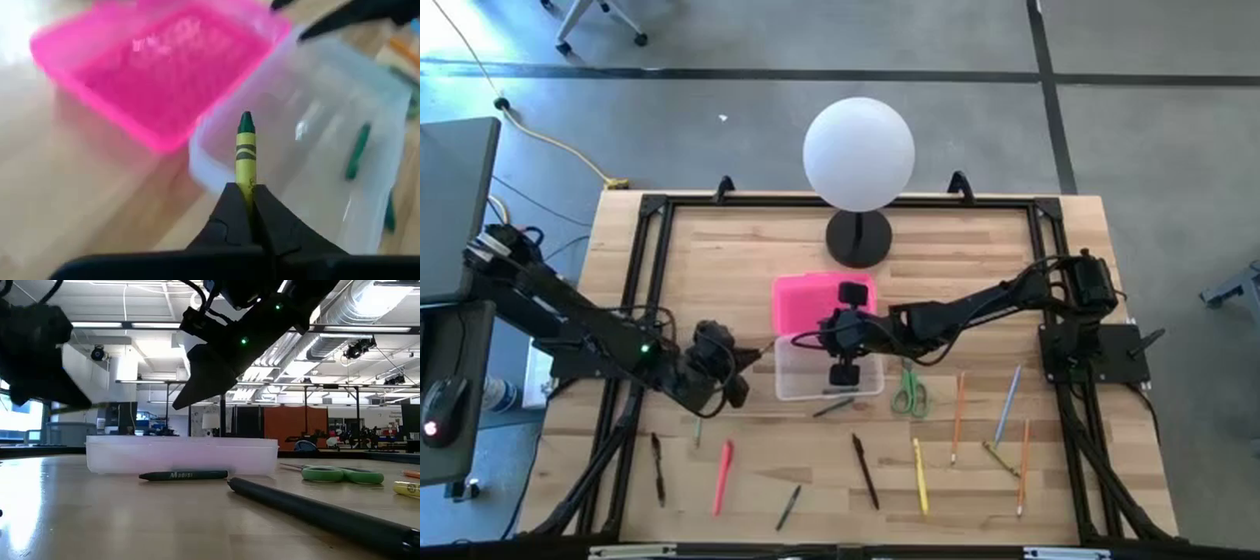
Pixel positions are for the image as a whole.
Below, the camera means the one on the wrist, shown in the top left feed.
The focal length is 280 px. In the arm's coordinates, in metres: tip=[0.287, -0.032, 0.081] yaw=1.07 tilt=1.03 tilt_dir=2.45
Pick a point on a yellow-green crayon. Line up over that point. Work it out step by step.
Yellow-green crayon: at (246, 155)
Spot straight below the gripper: (205, 261)
Offset right in the image: about -0.006 m (measured parallel to the ground, though from here the point appears right of the landing spot)
Offset up in the image: about 0.016 m
Image right, in the arm's axes = (cos(yaw), sin(yaw)) = (cos(1.07), sin(1.07)) = (0.480, 0.877)
Image up, in the arm's axes = (-sin(yaw), cos(yaw)) = (-0.877, 0.480)
Move = offset right * image right + offset up * image up = -0.006 * (0.480, 0.877) + 0.016 * (-0.877, 0.480) = (-0.017, 0.002) m
Target = tip + move = (0.287, -0.032) + (-0.017, 0.002) = (0.270, -0.030) m
Distance to move = sqrt((-0.017)^2 + 0.002^2) = 0.017 m
Lined up before moving (within 0.02 m)? 0.017 < 0.02, so yes
